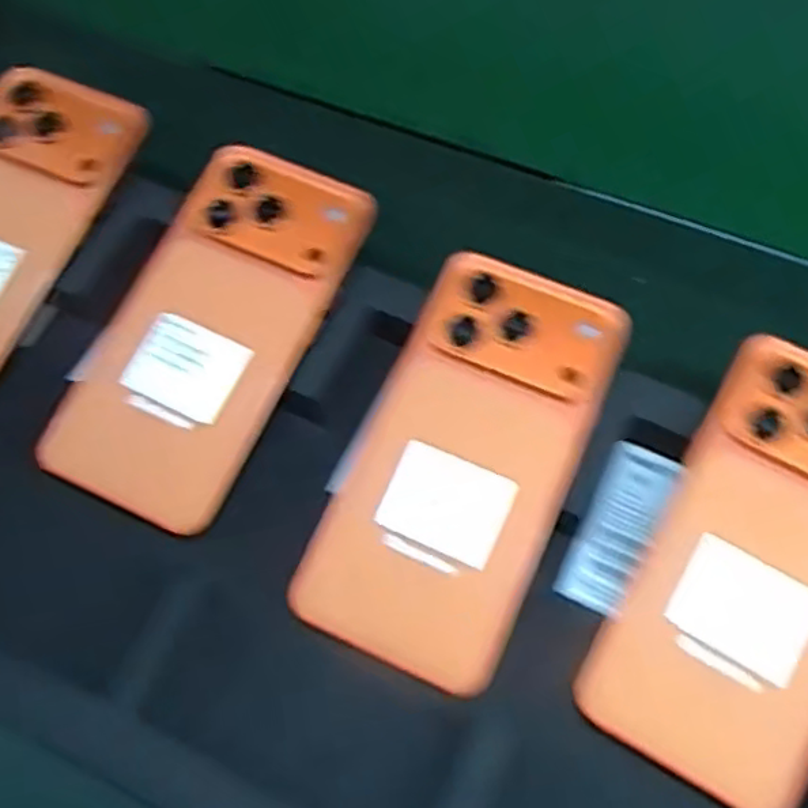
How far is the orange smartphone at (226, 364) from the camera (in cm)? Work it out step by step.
Edge pixels: (301, 166), (115, 505)
Physical size across the view ≈ 16.2 cm
Apparent size = √((301 - 115)² + (505 - 166)²) = 387 px
Focal length ≈ 800 px
Distance = focal length × physical size / apparent size = 800 × 16.2 / 387 = 33.5 cm
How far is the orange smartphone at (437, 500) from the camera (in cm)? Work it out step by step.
Edge pixels: (551, 281), (376, 658)
Physical size across the view ≈ 16.1 cm
Apparent size = √((551 - 376)² + (658 - 281)²) = 416 px
Distance = focal length × physical size / apparent size = 800 × 16.1 / 416 = 31.0 cm
